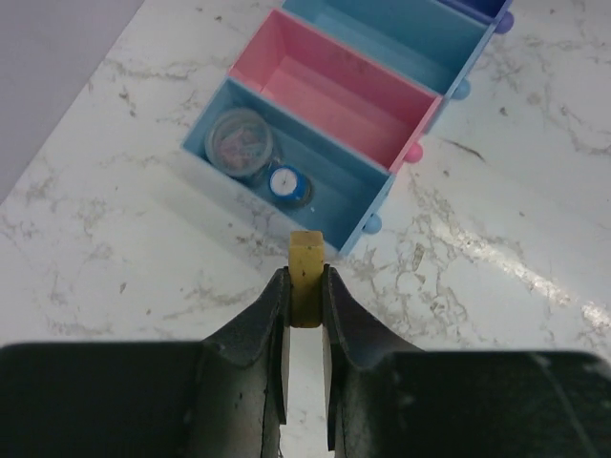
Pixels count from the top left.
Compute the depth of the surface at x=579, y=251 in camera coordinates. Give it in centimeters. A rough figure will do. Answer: The depth is 34 centimeters.
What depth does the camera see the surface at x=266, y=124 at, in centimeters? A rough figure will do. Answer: Approximately 33 centimeters.
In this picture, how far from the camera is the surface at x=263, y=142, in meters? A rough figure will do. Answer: Around 0.33 meters.
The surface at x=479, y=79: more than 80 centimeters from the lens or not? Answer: no
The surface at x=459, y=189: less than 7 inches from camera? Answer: no
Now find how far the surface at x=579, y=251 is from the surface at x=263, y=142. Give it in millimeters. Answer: The distance is about 305 millimeters.
